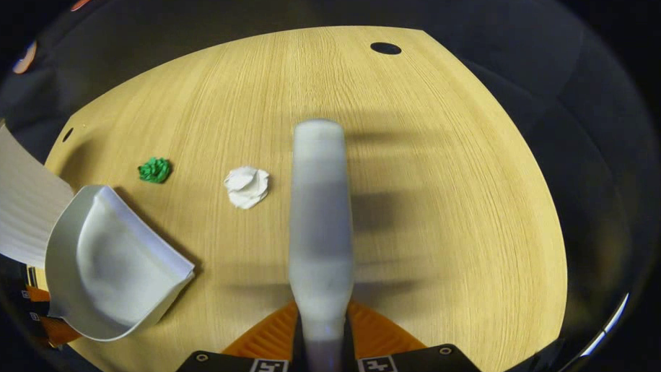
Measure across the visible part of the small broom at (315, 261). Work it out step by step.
Real span ≈ 3.3 cm
Endpoints: (289, 261), (353, 261)
Span in pixels = 353 - 289 = 64 px
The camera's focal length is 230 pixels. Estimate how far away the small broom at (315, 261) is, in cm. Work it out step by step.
Depth = focal length * real span / span in pixels = 230 * 3.3 / 64 = 11.9 cm
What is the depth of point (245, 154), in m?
0.223
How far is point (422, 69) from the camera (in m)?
0.263
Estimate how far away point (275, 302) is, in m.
0.164
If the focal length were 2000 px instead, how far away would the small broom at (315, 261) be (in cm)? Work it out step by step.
Depth = focal length * real span / span in pixels = 2000 * 3.3 / 64 = 103.1 cm
